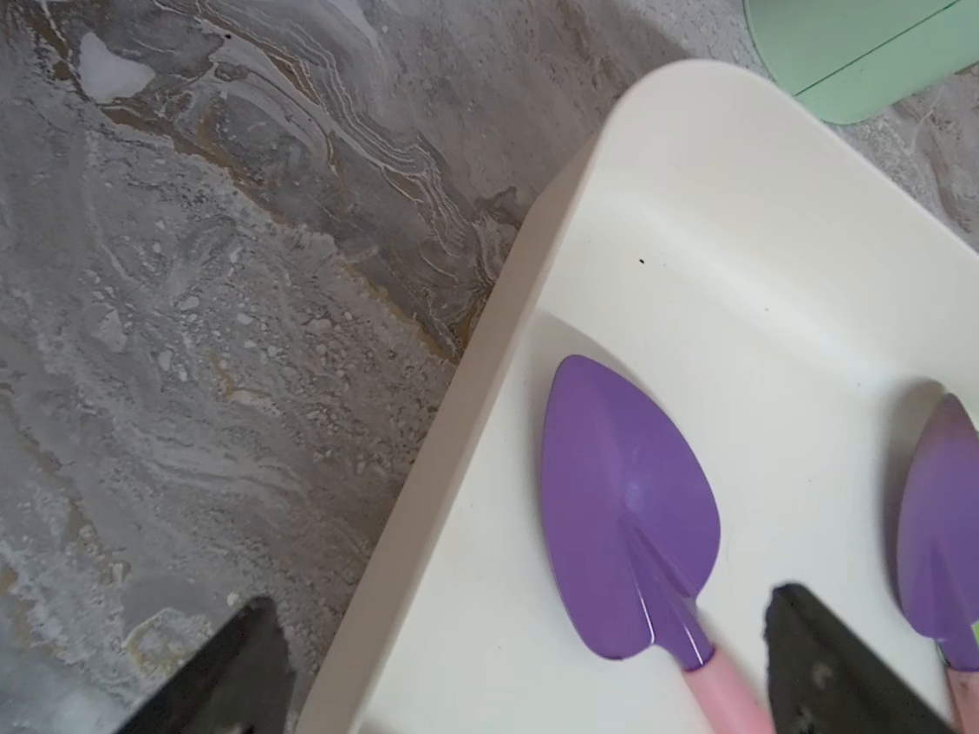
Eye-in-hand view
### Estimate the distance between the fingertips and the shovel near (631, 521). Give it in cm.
11.5

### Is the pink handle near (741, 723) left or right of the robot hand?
right

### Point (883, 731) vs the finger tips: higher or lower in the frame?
Lower.

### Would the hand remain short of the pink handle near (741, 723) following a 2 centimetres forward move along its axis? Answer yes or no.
Yes.

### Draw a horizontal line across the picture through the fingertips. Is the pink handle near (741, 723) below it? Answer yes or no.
Yes.

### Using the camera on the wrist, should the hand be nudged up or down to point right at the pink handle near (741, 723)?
down

